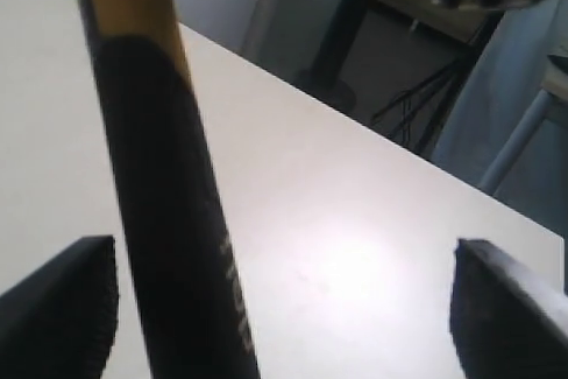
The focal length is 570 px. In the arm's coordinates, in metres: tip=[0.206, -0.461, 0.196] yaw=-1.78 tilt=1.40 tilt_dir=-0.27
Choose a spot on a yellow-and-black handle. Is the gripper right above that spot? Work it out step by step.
Yellow-and-black handle: at (184, 272)
Where the gripper would land: (292, 277)
Offset right in the image ≈ -0.025 m
Offset up in the image ≈ -0.026 m
Image right, in the arm's axes = (cos(yaw), sin(yaw)) = (cos(-1.78), sin(-1.78)) = (-0.208, -0.978)
Image up, in the arm's axes = (-sin(yaw), cos(yaw)) = (0.978, -0.208)
Move = offset right · image right + offset up · image up = -0.025 · (-0.208, -0.978) + (-0.026) · (0.978, -0.208) = (-0.020, 0.030) m
New position = tip + move = (0.206, -0.461) + (-0.020, 0.030) = (0.186, -0.431) m
Distance to move = √((-0.020)² + 0.030²) = 0.036 m
Lined up (within 0.02 m)? 0.036 ≥ 0.02, so no
